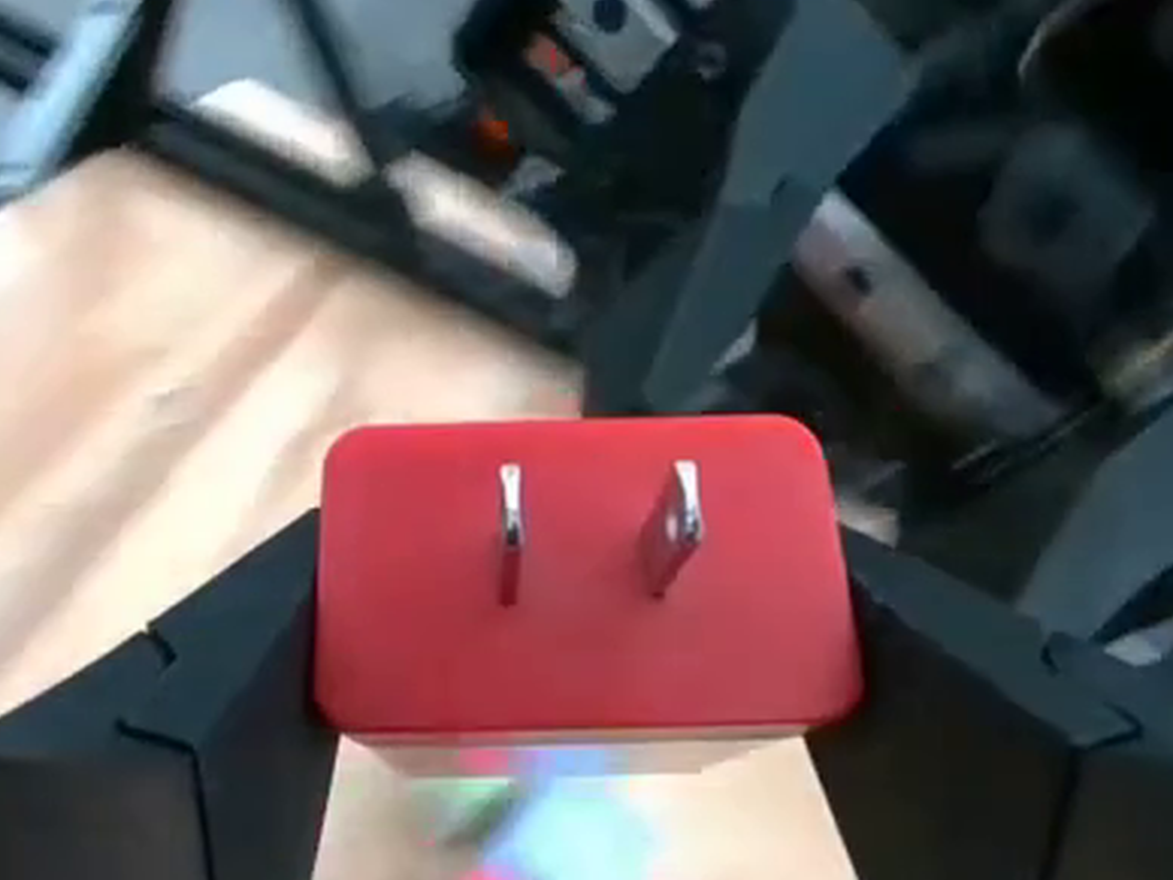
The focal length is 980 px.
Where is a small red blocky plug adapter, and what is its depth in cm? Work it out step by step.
Position in the image: (584, 585)
Edges: (578, 423), (590, 743)
Span in pixels = sqrt((590 - 578)^2 + (743 - 423)^2) = 320 px
Physical span: about 2.5 cm
Distance from the camera = focal length * physical span / span in pixels = 980 * 2.5 / 320 = 7.7 cm
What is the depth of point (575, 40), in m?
0.164
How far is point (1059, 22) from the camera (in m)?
0.143
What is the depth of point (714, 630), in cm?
7.4
